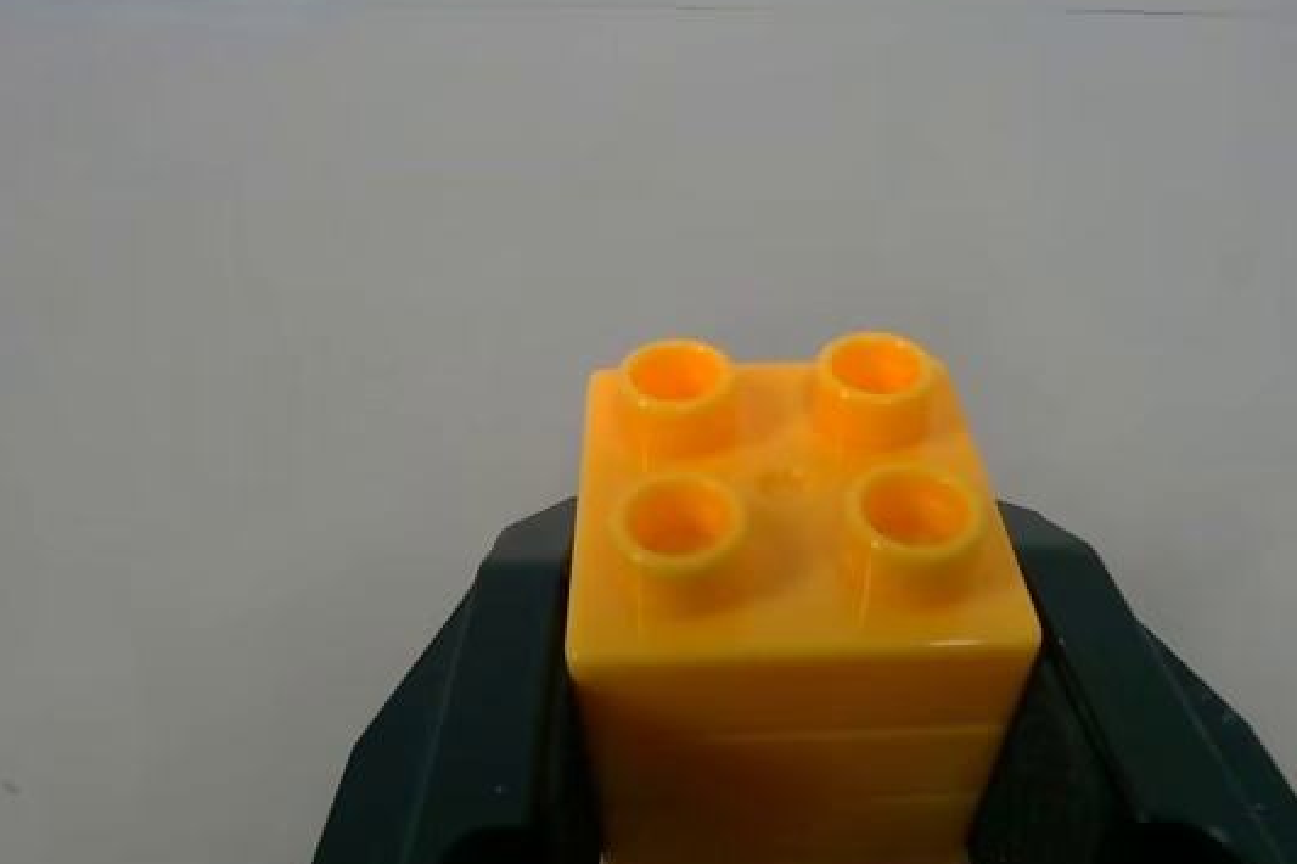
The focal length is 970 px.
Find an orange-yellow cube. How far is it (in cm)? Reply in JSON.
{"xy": [804, 629], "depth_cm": 6.4}
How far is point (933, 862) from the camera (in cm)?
8.2
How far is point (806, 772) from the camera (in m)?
0.07
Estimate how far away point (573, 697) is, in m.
0.07
